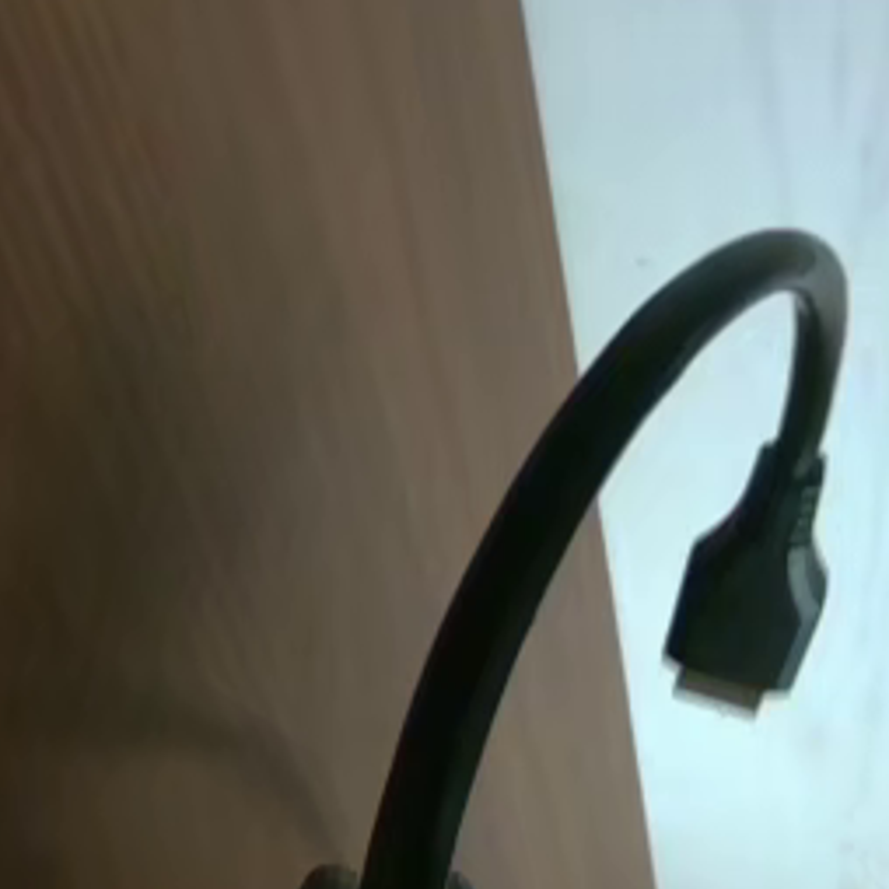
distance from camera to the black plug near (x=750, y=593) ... 18 cm
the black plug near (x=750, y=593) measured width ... 2 cm
